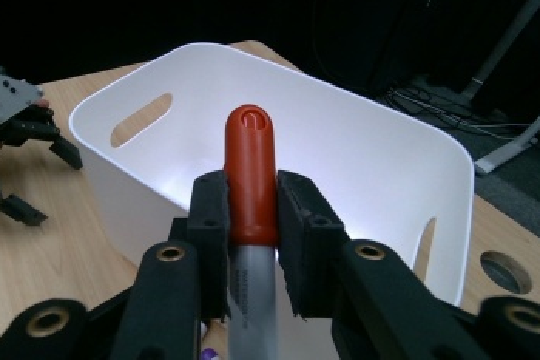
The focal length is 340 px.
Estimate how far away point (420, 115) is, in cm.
178.1
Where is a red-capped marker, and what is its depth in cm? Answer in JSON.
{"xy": [252, 170], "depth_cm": 10.1}
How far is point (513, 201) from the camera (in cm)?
138.8
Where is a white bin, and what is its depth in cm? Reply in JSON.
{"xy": [377, 153], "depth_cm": 29.9}
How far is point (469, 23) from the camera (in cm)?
180.1
